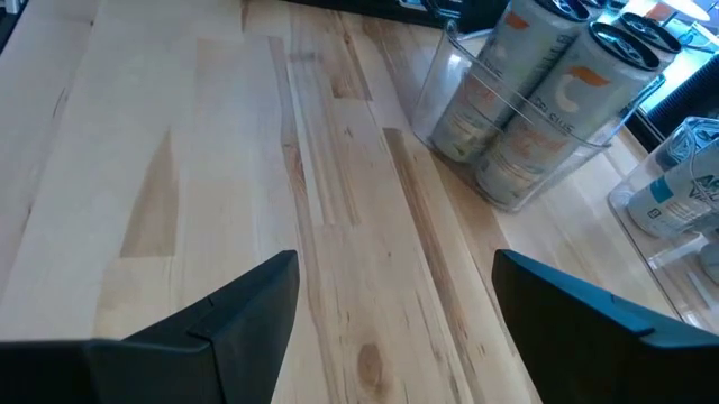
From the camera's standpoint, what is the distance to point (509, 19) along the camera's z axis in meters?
0.273

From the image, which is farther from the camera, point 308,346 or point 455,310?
point 455,310

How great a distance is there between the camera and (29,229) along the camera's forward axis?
218mm

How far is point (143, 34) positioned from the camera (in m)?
0.347

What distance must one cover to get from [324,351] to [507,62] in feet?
0.820

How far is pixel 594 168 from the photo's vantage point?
44.4 cm

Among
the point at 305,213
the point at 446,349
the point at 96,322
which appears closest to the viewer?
the point at 96,322

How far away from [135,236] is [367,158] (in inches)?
7.65

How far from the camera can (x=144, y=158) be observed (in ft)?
0.886

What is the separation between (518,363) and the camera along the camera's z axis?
26.2cm

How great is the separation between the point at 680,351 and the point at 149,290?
0.244m

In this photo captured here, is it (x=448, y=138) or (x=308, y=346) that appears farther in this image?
(x=448, y=138)

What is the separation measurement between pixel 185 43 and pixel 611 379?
0.415 metres

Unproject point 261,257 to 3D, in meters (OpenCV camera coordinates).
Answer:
(-0.072, 0.038, 0.252)

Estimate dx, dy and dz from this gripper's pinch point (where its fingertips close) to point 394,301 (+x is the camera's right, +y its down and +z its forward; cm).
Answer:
(1.1, 5.3, 15.3)

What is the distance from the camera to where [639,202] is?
1.267 ft

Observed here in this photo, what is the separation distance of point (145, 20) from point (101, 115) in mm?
139

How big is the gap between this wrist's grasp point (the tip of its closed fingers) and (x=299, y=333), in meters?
0.146

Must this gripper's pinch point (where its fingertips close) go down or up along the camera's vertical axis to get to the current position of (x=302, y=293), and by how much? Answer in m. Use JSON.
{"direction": "down", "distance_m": 0.043}

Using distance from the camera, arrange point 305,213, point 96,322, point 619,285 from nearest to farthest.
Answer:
point 96,322 < point 305,213 < point 619,285

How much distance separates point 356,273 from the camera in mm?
266

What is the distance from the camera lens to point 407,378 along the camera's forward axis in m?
0.233

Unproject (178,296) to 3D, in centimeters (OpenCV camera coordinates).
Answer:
(-11.4, 5.8, 22.1)

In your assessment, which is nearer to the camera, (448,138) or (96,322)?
(96,322)

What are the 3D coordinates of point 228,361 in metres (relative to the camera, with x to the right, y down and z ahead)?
(-0.024, 0.028, 0.063)

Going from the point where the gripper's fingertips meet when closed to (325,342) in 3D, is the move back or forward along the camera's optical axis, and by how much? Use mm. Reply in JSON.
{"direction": "forward", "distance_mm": 122}

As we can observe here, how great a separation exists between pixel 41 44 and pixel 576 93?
435mm
